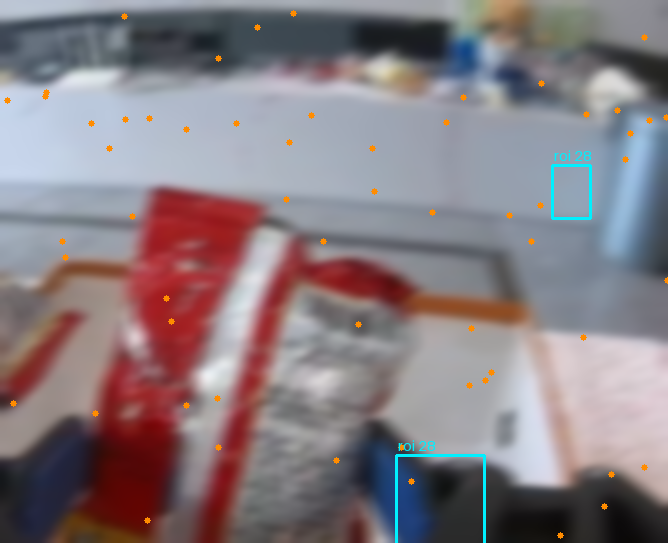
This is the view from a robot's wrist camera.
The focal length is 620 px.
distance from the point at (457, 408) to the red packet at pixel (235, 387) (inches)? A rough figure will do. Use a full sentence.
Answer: Taking depth into account, the point at (457, 408) and the red packet at pixel (235, 387) are 12 inches apart.
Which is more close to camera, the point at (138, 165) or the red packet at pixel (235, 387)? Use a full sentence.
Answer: Between the point at (138, 165) and the red packet at pixel (235, 387), the one closer to the camera is the red packet at pixel (235, 387).
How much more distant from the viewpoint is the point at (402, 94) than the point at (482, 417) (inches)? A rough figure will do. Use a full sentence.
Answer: How much farther the point at (402, 94) is than the point at (482, 417) from the camera: 47 inches.
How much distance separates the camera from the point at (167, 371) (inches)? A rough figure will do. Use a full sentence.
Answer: The distance from the camera to the point at (167, 371) is 5 inches.
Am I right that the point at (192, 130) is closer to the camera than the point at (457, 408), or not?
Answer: Nope.
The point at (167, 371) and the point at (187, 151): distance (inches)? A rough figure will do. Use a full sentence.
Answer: From the point at (167, 371) to the point at (187, 151) it is 64 inches.
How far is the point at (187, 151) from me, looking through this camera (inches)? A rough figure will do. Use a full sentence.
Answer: The point at (187, 151) is at a depth of 65 inches.
